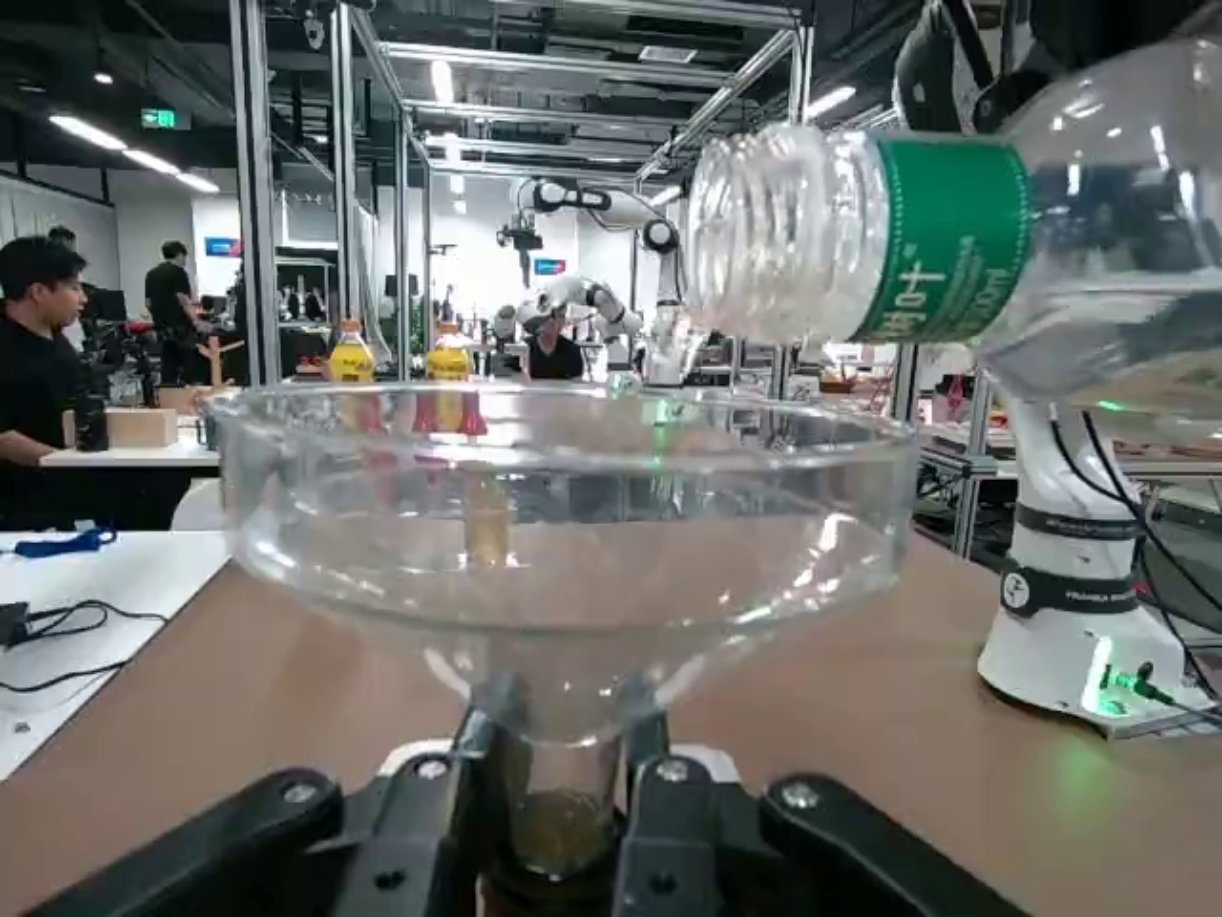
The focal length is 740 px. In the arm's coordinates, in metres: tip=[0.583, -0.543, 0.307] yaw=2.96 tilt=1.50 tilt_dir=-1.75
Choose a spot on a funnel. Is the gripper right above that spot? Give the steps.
Funnel: pixel (579, 549)
Spot straight below the gripper: below the image
Error right in the image: about 0.004 m
Error up in the image: about -0.051 m (measured parallel to the ground, though from here the point appears above the landing spot)
Image right, in the arm's axes = (cos(yaw), sin(yaw)) = (cos(2.96), sin(2.96)) = (-0.984, 0.181)
Image up, in the arm's axes = (-sin(yaw), cos(yaw)) = (-0.181, -0.984)
Move = error right * image right + error up * image up = 0.004 * (-0.984, 0.181) + (-0.051) * (-0.181, -0.984) = (0.005, 0.051) m
Target = tip + move = (0.583, -0.543) + (0.005, 0.051) = (0.588, -0.492) m
Length of the move = sqrt(0.005^2 + 0.051^2) = 0.051 m
Lined up (within 0.02 m)? 0.051 >= 0.02, so no
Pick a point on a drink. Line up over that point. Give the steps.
Drink: pixel (1054, 243)
Spot straight below the gripper: below the image
Error right in the image: about 0.107 m
Error up in the image: about 0.033 m
Image right, in the arm's axes = (cos(yaw), sin(yaw)) = (cos(2.96), sin(2.96)) = (-0.984, 0.181)
Image up, in the arm's axes = (-sin(yaw), cos(yaw)) = (-0.181, -0.984)
Move = error right * image right + error up * image up = 0.107 * (-0.984, 0.181) + 0.033 * (-0.181, -0.984) = (-0.111, -0.013) m
Target = tip + move = (0.583, -0.543) + (-0.111, -0.013) = (0.472, -0.556) m
Length of the move = sqrt((-0.111)^2 + (-0.013)^2) = 0.112 m
Lined up already (within 0.02 m)? 0.112 >= 0.02, so no
